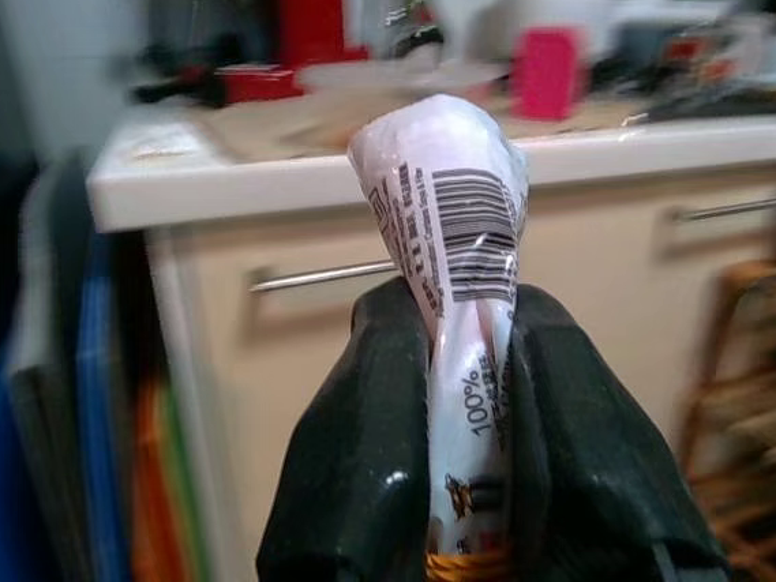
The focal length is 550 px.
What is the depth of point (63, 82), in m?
0.818
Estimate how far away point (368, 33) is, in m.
0.896
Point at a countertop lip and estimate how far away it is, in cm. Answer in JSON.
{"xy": [197, 186], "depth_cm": 38.4}
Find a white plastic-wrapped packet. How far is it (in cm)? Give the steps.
Position in the image: (442, 179)
Edge pixels: (425, 99), (509, 513)
Span in the image = √((509 - 425)² + (513 - 99)²) = 422 px
Actual span ≈ 6.6 cm
Distance = focal length × actual span / span in the image = 550 × 6.6 / 422 = 8.6 cm
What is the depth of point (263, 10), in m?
0.807
